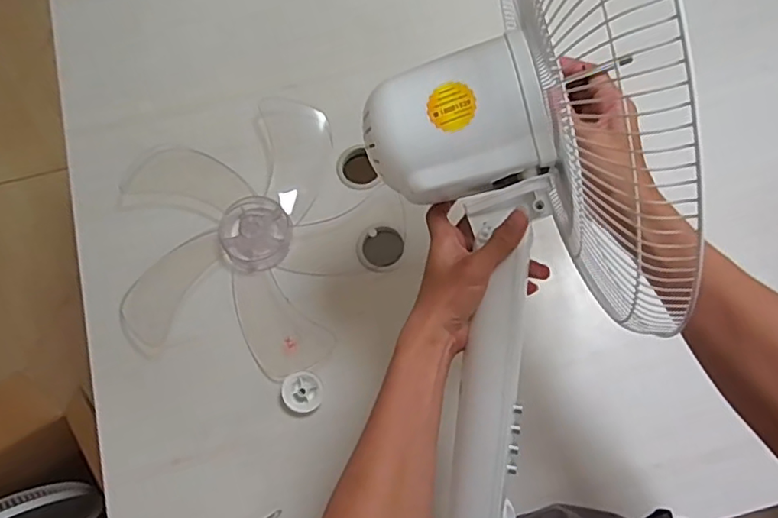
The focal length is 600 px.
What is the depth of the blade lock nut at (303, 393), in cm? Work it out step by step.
Edge pixels: (301, 371), (301, 416)
Real size ~ 5.5 cm
Apparent size = 416 - 371 = 45 px
Depth = focal length * real size / apparent size = 600 * 5.5 / 45 = 73.3 cm
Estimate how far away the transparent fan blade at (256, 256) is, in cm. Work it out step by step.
Edge pixels: (123, 207), (402, 207)
Real size ~ 38.0 cm
Apparent size = 402 - 123 = 279 px
Depth = focal length * real size / apparent size = 600 * 38.0 / 279 = 81.7 cm
